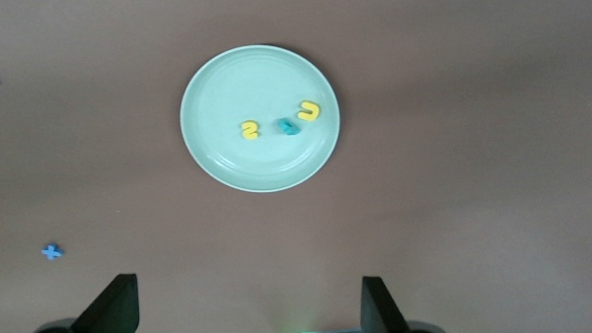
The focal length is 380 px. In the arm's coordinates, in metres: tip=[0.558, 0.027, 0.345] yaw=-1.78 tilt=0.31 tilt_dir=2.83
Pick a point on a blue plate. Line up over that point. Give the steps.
Blue plate: at (258, 83)
Spot straight below the gripper: (275, 82)
Gap right in the picture ≈ -0.021 m
Gap up in the picture ≈ 0.000 m
Picture right, in the arm's axes = (cos(yaw), sin(yaw)) = (cos(-1.78), sin(-1.78)) = (-0.208, -0.978)
Picture up, in the arm's axes = (-sin(yaw), cos(yaw)) = (0.978, -0.208)
Move = gap right × picture right + gap up × picture up = -0.021 × (-0.208, -0.978) + 0.000 × (0.978, -0.208) = (0.004, 0.021) m
Goal = tip + move = (0.558, 0.027) + (0.004, 0.021) = (0.562, 0.048) m
Length of the move = √(0.004² + 0.021²) = 0.021 m
Already lined up (within 0.02 m)? 0.021 ≥ 0.02, so no
